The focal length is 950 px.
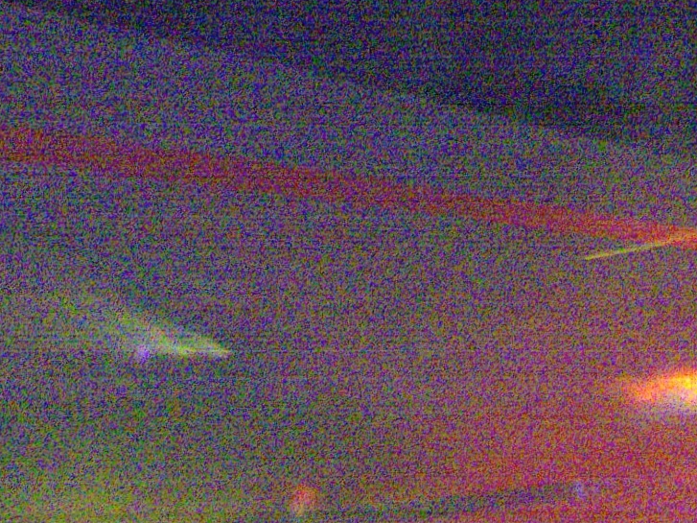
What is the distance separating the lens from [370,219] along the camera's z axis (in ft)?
8.39

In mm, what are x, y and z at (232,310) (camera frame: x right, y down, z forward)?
(-266, 113, 2289)

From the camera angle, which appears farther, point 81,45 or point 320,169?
point 320,169

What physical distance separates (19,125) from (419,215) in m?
1.03

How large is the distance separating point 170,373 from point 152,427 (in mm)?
124

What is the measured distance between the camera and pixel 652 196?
3179 mm

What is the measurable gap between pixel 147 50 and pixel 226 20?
205mm

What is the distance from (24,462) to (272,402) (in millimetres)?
581

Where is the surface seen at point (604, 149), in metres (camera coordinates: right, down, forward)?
(0.84, -0.35, 3.07)

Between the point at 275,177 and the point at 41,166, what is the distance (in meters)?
0.54

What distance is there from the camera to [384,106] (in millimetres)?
2587

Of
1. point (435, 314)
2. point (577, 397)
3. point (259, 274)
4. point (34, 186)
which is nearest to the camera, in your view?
point (34, 186)

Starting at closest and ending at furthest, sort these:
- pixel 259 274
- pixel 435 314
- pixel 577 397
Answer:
pixel 259 274, pixel 435 314, pixel 577 397

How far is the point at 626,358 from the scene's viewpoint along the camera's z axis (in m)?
3.06

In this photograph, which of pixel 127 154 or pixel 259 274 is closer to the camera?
pixel 127 154

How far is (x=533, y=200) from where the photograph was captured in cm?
288

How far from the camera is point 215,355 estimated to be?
226 centimetres

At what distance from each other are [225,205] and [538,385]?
1120mm

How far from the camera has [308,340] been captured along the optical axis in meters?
2.40

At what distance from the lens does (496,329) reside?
9.08 ft

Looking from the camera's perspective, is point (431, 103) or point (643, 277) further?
point (643, 277)

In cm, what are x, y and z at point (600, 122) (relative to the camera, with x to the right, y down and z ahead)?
(82, -43, 304)

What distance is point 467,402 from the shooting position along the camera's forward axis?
2674mm
